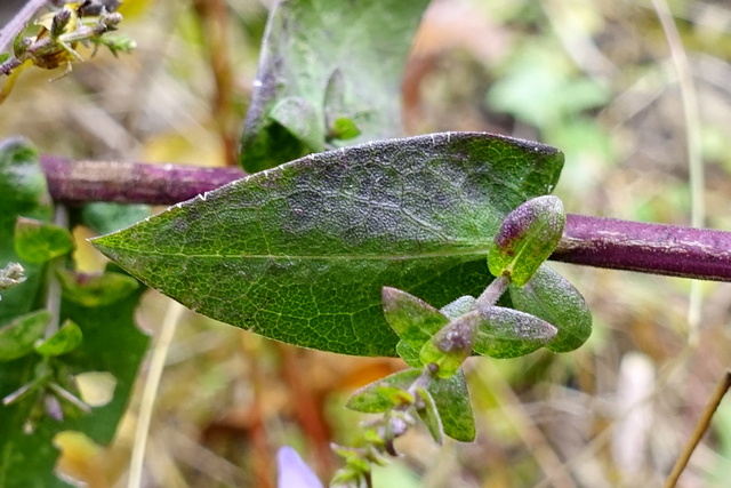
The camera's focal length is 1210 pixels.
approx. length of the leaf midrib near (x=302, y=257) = 0.042 meters
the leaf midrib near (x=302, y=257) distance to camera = 0.128 meters
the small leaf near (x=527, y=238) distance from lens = 0.124 meters
